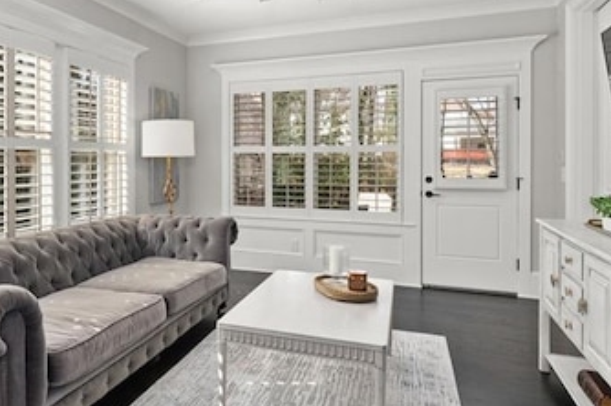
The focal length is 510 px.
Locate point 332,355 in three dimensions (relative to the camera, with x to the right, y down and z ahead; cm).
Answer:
(9, 66, 240)

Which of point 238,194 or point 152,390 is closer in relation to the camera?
point 152,390

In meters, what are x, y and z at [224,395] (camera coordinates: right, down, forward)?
(-0.41, 0.91, 2.50)

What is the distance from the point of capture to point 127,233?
3934 millimetres

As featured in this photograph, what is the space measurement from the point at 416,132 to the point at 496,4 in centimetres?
135

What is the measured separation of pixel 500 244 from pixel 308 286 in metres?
2.68

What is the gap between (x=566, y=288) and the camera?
2.83 meters

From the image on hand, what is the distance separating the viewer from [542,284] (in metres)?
3.35

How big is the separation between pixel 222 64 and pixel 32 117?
8.97 ft

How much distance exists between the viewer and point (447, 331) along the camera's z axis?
411 cm

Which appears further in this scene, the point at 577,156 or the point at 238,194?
the point at 238,194

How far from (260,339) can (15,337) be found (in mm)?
1106

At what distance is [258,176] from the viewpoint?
5.78 m

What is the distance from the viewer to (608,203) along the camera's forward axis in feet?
8.96

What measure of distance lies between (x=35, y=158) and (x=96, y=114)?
2.82 ft

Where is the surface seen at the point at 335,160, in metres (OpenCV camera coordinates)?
(0.27, -0.47, 5.55)

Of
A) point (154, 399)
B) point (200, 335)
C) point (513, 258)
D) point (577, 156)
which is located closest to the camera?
point (154, 399)

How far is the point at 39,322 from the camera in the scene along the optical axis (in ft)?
6.28

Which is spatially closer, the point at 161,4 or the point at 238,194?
the point at 161,4

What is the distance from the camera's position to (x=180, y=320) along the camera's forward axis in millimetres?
3261

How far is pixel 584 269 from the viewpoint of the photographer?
2.54 meters

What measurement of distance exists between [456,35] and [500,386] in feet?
10.9

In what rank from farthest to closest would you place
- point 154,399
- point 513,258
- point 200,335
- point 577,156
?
point 513,258
point 577,156
point 200,335
point 154,399
